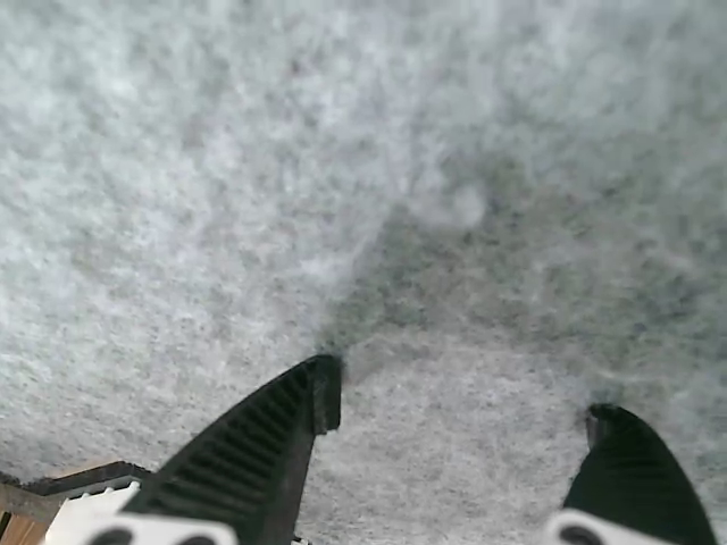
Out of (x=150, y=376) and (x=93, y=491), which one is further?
(x=93, y=491)

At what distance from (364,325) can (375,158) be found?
0.042m

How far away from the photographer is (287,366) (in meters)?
0.129

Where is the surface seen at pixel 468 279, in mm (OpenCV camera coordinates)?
(22, 3, 105)

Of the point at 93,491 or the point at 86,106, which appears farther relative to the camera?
the point at 93,491

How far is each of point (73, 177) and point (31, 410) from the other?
9.8cm

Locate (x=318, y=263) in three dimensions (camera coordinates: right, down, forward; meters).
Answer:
(-0.008, 0.000, 0.108)

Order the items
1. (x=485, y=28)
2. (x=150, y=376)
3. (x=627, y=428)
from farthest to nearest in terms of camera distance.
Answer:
(x=150, y=376) > (x=627, y=428) > (x=485, y=28)

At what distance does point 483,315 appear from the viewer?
0.360ft

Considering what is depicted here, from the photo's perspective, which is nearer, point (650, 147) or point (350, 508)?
point (650, 147)

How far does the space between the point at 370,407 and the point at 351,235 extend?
0.178 ft

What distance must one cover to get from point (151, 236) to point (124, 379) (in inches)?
2.08

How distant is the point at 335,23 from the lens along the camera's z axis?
0.256 feet

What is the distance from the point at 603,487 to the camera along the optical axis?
0.090m

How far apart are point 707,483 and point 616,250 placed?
8.1cm

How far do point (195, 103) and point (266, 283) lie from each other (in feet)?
0.133

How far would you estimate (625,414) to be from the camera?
11.4cm

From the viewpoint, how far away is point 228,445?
9.1 centimetres

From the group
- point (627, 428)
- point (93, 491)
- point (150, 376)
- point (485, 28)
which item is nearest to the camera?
point (485, 28)

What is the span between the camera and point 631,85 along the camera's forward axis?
7.8cm

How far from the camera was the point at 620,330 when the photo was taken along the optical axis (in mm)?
107

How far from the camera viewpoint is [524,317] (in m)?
0.108

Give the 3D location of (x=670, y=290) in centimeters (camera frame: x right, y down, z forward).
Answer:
(5.9, 0.5, 9.9)
